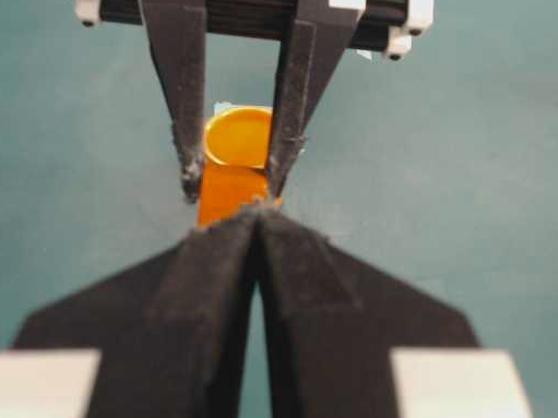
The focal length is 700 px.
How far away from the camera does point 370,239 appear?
29.7 cm

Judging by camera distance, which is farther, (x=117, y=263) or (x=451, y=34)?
(x=451, y=34)

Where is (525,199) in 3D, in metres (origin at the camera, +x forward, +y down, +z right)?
(0.315, -0.004, 0.110)

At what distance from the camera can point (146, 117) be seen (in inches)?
13.06

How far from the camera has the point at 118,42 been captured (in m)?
0.36

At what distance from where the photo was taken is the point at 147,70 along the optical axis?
13.83 inches

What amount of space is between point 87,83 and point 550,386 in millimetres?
248

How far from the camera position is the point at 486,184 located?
1.048 feet

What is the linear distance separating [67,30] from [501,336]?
263 mm

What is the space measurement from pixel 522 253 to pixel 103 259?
0.574 feet

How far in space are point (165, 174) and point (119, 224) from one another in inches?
1.31

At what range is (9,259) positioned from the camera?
0.28 metres

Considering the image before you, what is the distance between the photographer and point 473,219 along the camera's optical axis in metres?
0.31

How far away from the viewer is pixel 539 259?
295mm

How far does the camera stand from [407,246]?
296 mm

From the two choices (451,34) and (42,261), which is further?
(451,34)

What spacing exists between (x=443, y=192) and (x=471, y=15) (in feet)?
0.43

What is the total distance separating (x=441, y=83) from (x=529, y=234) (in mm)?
96

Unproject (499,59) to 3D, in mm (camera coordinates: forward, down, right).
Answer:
(372, -79, 117)

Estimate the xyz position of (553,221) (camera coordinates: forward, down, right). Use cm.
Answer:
(30.8, 0.5, 12.0)
